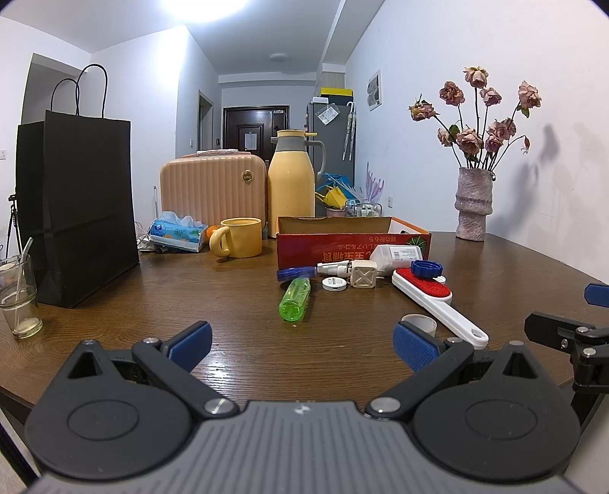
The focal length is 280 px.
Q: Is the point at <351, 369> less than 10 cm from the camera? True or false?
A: False
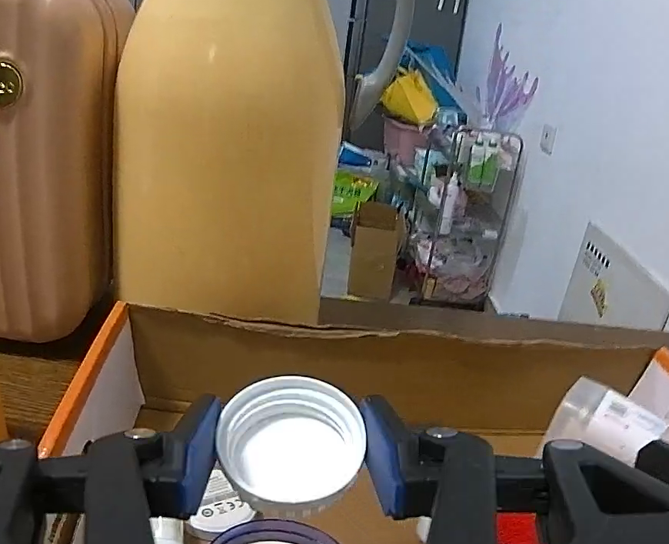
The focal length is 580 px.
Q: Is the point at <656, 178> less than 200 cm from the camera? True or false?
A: True
